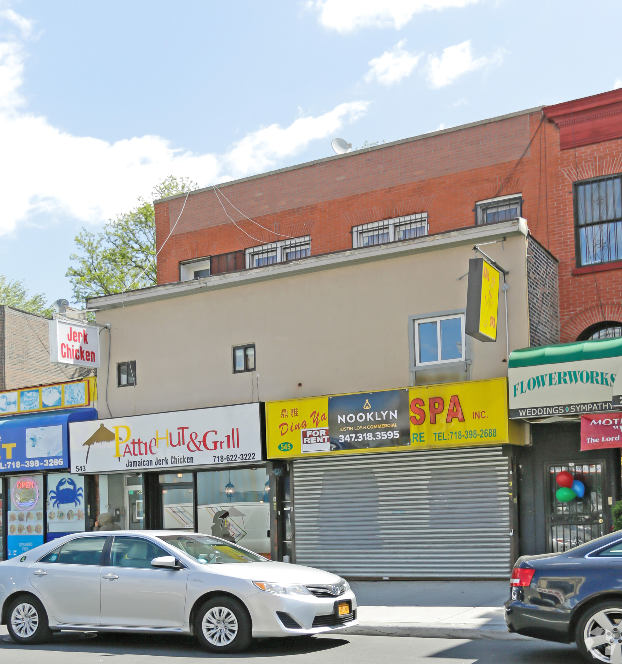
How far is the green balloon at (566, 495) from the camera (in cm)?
1450.8
